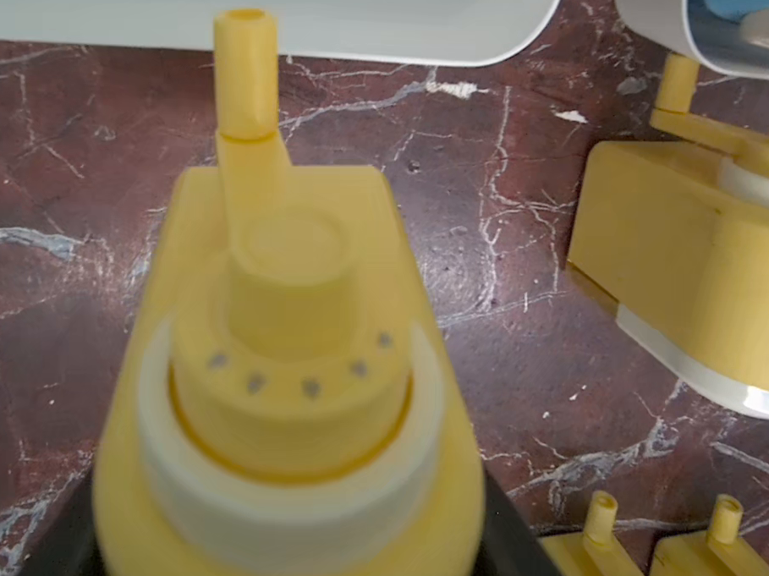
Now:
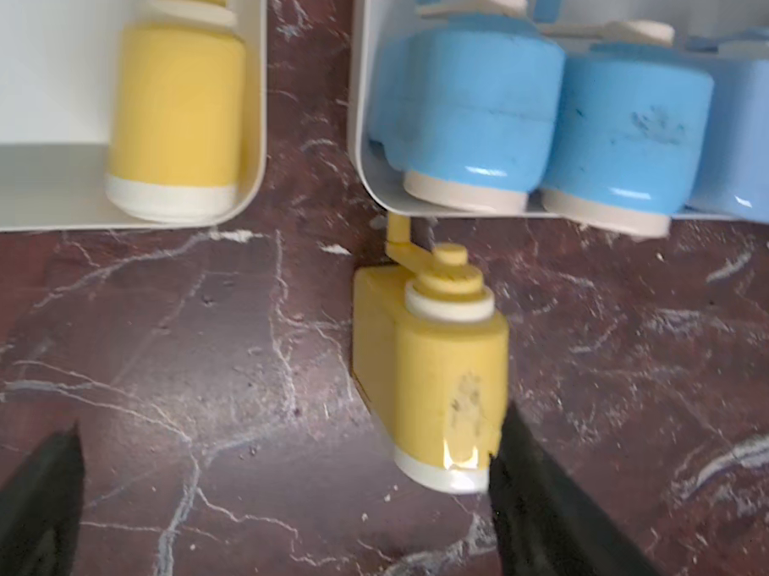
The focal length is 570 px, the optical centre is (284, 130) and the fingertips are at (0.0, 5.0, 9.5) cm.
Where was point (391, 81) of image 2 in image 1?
out of view
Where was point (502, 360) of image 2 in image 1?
out of view
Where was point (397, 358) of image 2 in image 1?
[716, 255]
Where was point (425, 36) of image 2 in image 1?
out of view
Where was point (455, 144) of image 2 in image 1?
out of view
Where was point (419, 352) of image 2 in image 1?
[765, 250]
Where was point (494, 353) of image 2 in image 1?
out of view
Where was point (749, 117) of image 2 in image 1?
out of view
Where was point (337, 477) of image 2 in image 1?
[524, 374]
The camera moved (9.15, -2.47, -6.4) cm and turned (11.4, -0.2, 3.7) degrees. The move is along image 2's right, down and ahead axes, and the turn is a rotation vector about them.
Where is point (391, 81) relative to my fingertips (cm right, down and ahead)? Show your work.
Match in image 1: out of view, so can't triangulate
Estimated depth ≈ 25.3 cm
Right of the camera ≈ 4.7 cm
Down from the camera ≈ -2.0 cm
Offset = (right, down, depth) - fingertips = (4.7, -2.0, 25.3) - (0.0, 5.0, 9.5) = (4.7, -7.0, 15.8) cm
If I closed now, would that point be between the fingertips? no
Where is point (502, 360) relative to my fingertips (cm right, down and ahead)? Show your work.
Match in image 1: out of view, so can't triangulate
Estimated depth ≈ 22.0 cm
Right of the camera ≈ 8.4 cm
Down from the camera ≈ 8.3 cm
Offset = (right, down, depth) - fingertips = (8.4, 8.3, 22.0) - (0.0, 5.0, 9.5) = (8.4, 3.3, 12.5) cm
If I closed now, would that point be between the fingertips? no
